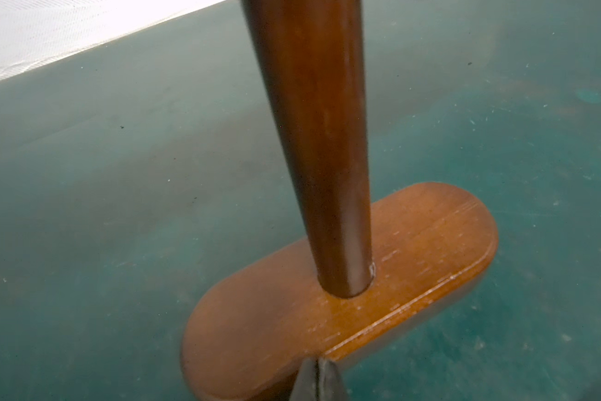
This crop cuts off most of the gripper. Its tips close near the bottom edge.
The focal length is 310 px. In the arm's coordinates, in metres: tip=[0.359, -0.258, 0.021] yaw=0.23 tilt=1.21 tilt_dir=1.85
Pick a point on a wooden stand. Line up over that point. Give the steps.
Wooden stand: pixel (265, 344)
Spot straight below the gripper: (324, 390)
Gap right in the picture ≈ -0.017 m
Gap up in the picture ≈ 0.010 m
Picture right, in the arm's axes = (cos(yaw), sin(yaw)) = (cos(0.23), sin(0.23)) = (0.974, 0.228)
Picture up, in the arm's axes = (-sin(yaw), cos(yaw)) = (-0.228, 0.974)
Move = gap right · picture right + gap up · picture up = -0.017 · (0.974, 0.228) + 0.010 · (-0.228, 0.974) = (-0.019, 0.006) m
Target = tip + move = (0.359, -0.258) + (-0.019, 0.006) = (0.340, -0.252) m
Distance to move = √((-0.019)² + 0.006²) = 0.01992 m
Lined up already (within 0.02 m)? 0.01992 < 0.02, so yes
